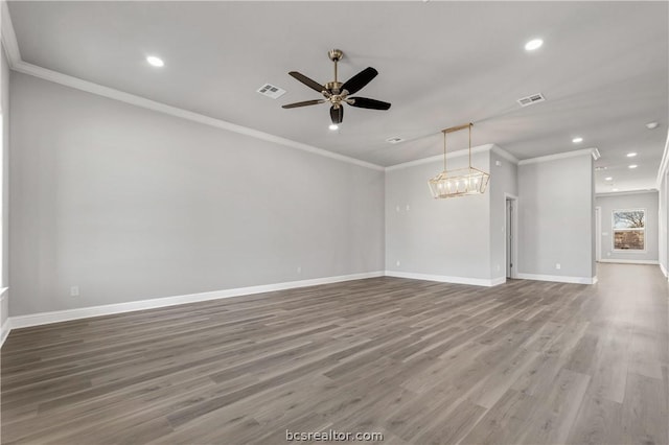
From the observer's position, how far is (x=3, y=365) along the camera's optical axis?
2562 millimetres

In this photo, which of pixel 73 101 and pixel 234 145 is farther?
pixel 234 145

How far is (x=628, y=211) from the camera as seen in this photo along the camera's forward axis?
42.0 feet

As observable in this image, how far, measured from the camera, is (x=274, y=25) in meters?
2.94

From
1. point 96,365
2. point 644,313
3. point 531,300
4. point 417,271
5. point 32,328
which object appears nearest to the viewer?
point 96,365

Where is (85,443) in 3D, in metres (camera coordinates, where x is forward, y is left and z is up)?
(1.60, 1.30, -1.15)

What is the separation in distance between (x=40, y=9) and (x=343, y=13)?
2.73m

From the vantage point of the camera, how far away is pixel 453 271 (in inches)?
283

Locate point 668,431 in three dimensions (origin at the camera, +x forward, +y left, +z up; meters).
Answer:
(1.70, -1.85, -1.16)

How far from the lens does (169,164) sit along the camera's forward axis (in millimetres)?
4805

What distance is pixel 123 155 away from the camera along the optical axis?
439cm

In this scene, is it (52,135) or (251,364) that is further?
(52,135)

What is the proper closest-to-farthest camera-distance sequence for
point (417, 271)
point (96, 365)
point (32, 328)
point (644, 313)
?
point (96, 365) < point (32, 328) < point (644, 313) < point (417, 271)

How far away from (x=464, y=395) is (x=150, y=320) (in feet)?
12.2

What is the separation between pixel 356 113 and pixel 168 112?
9.73 feet

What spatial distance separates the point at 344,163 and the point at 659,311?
6163mm

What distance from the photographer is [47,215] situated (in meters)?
3.80

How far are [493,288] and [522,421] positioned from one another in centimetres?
505

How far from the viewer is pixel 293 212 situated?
6.46 metres

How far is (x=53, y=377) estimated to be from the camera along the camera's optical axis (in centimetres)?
235

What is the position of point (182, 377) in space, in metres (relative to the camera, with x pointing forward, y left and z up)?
(2.36, 1.17, -1.19)

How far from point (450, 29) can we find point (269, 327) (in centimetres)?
371

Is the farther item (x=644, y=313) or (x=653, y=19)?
(x=644, y=313)
